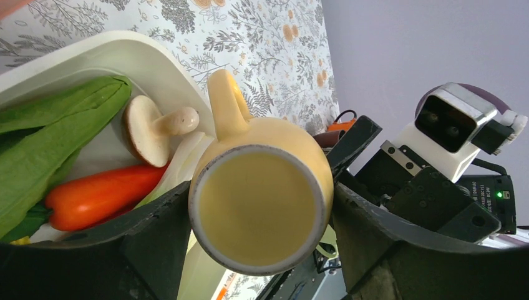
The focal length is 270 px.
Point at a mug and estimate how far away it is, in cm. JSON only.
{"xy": [261, 190], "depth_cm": 10.7}
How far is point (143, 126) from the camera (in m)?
0.28
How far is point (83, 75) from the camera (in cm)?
25.8
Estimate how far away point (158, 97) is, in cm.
31.6
